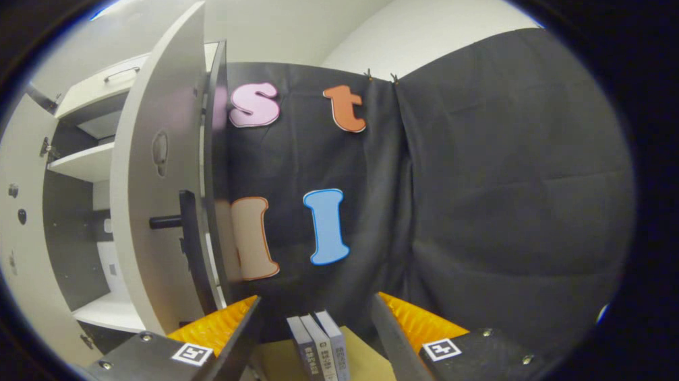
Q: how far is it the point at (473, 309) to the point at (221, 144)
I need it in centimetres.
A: 102.8 cm
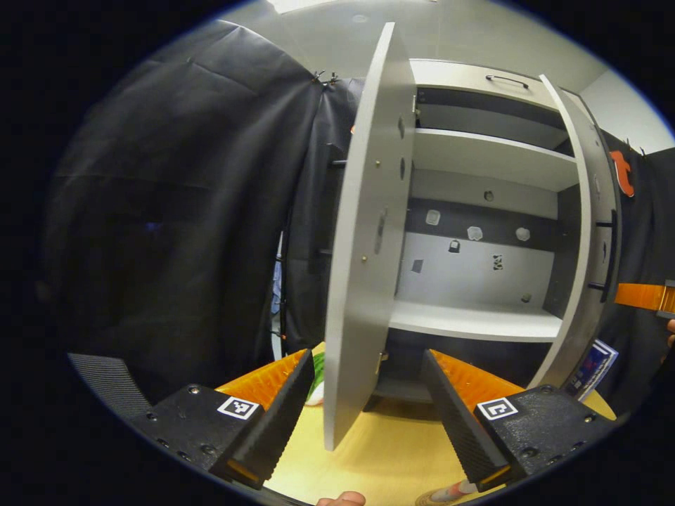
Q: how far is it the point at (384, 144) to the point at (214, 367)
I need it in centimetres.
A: 74.4 cm
